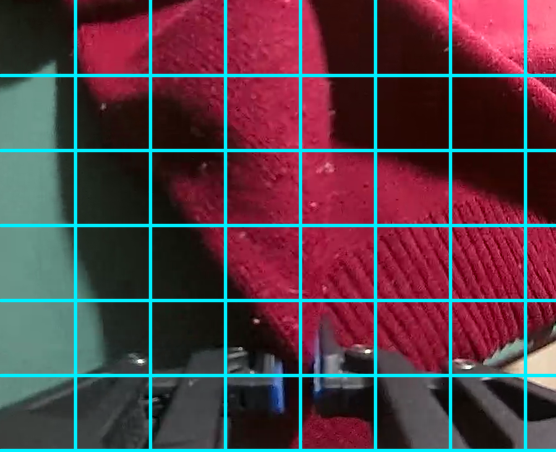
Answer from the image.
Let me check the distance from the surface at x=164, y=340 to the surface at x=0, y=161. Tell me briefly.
Somewhere around 104 mm.
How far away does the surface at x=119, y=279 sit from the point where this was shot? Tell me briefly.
Approximately 168 mm.
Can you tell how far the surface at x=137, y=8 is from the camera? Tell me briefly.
Approximately 201 mm.
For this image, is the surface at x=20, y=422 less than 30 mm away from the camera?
no
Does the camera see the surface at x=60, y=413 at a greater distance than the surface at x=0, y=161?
no
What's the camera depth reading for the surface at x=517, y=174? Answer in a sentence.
I'd estimate 188 mm.
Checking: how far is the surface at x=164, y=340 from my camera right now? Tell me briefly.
Approximately 164 mm.
